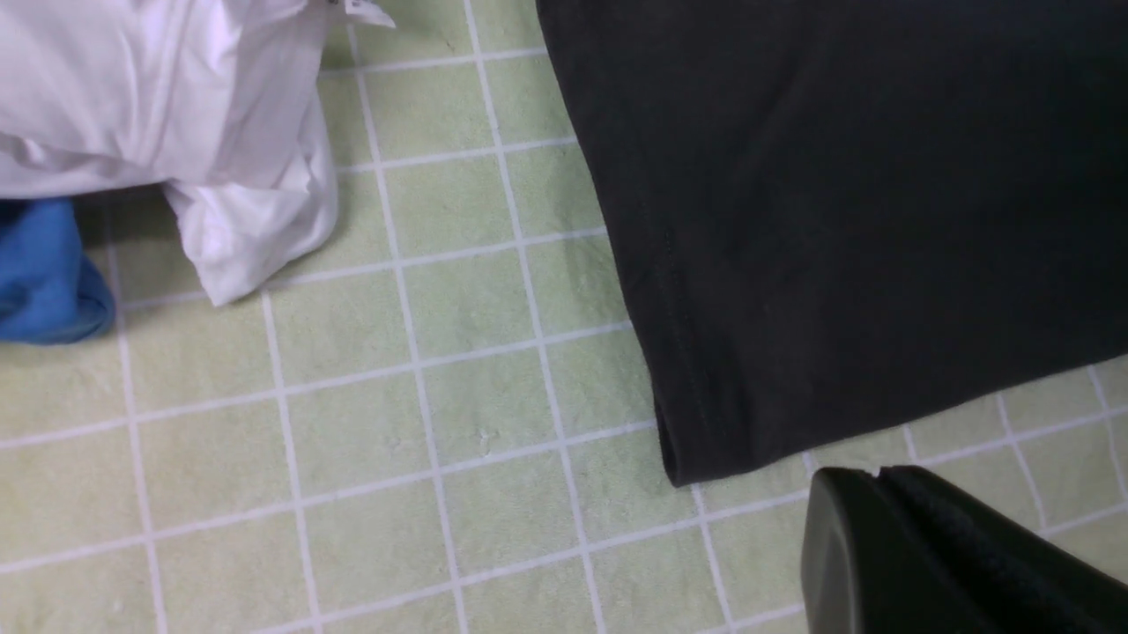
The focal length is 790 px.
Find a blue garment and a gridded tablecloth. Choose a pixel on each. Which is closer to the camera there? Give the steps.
Blue garment: at (44, 274), depth ≈ 23.6 cm
Gridded tablecloth: at (396, 396), depth ≈ 29.0 cm
Comparison: 23.6 < 29.0
Closer: blue garment
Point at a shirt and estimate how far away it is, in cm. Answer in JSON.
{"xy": [846, 221], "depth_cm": 32.6}
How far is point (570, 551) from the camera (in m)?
0.292
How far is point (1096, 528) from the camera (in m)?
0.343
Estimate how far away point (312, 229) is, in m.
0.286
